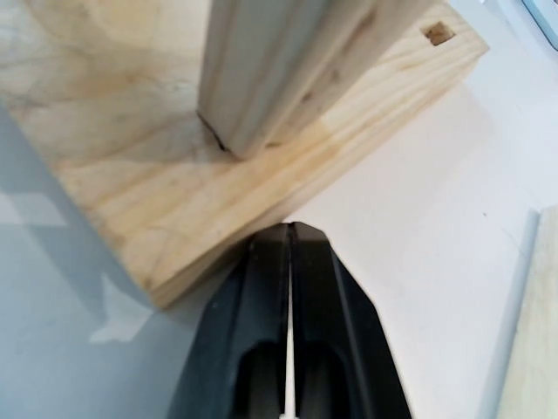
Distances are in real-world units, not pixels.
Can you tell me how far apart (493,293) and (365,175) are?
84mm

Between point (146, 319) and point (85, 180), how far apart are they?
1.58 inches

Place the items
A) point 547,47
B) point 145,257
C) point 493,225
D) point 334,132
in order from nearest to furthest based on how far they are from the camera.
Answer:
point 145,257
point 334,132
point 493,225
point 547,47

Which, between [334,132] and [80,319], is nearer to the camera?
[80,319]

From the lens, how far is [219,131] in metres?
0.07

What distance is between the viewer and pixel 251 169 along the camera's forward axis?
78 millimetres

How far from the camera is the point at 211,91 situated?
6.8cm

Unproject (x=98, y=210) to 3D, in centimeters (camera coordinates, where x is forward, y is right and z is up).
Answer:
(6.1, -4.3, 0.2)

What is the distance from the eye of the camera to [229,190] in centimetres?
7.3

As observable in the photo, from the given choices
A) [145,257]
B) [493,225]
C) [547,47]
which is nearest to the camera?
[145,257]

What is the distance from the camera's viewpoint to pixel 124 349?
7.1 centimetres

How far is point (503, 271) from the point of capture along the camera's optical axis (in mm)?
137

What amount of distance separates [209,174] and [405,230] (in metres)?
0.09

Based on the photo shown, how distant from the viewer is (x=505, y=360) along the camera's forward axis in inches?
4.55

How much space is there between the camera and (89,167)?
6.4 centimetres

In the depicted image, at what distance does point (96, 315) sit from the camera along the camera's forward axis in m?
0.07

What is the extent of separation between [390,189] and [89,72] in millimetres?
122

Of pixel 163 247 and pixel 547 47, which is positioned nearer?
pixel 163 247

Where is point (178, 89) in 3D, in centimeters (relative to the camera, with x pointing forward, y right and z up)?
(7.8, -3.1, 3.9)

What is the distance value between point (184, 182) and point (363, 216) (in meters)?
0.08

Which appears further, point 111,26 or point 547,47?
point 547,47

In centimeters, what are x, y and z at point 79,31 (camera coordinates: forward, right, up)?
(7.4, -5.8, 5.4)

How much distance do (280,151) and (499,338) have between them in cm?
12.8
